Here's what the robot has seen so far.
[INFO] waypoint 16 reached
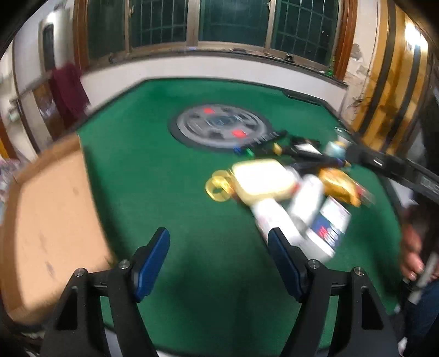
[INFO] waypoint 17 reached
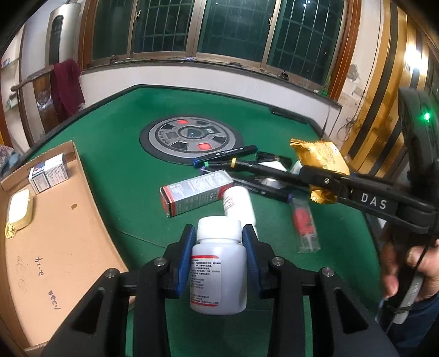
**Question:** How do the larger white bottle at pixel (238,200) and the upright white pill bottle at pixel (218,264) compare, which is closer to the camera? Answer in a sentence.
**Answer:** Checking the larger white bottle at pixel (238,200) against the upright white pill bottle at pixel (218,264), the one with less depth is the upright white pill bottle.

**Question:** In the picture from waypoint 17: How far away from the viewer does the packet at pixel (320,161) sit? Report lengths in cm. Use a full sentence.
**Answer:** The camera's distance to the packet at pixel (320,161) comes out to 15.3 centimeters.

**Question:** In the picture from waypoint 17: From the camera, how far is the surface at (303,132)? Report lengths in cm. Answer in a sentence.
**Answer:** The surface at (303,132) lies at roughly 51.8 centimeters from the camera.

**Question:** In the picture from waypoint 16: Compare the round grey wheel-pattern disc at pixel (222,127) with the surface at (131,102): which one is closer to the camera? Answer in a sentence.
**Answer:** The nearer to the camera, of the round grey wheel-pattern disc at pixel (222,127) and the surface at (131,102), is the round grey wheel-pattern disc at pixel (222,127).

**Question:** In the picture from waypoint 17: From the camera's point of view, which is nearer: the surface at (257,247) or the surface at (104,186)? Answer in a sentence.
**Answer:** Comparing the surface at (257,247) with the surface at (104,186), the nearer to the camera is the surface at (257,247).

